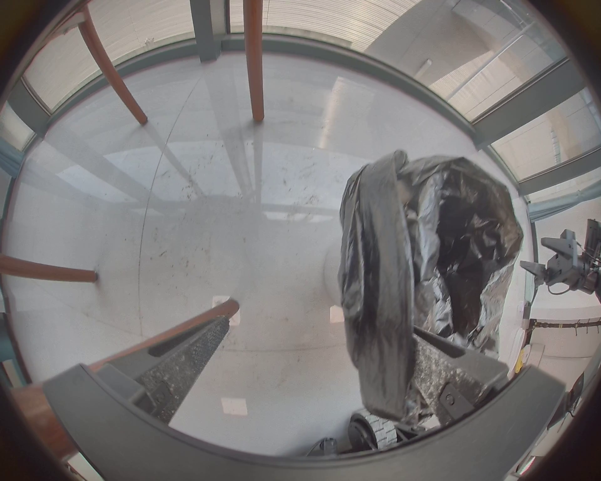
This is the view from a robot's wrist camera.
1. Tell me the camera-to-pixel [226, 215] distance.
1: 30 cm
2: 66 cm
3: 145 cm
1: 30 cm
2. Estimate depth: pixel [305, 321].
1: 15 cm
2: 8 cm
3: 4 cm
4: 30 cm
4: 30 cm
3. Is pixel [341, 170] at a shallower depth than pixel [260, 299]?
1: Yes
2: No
2: No
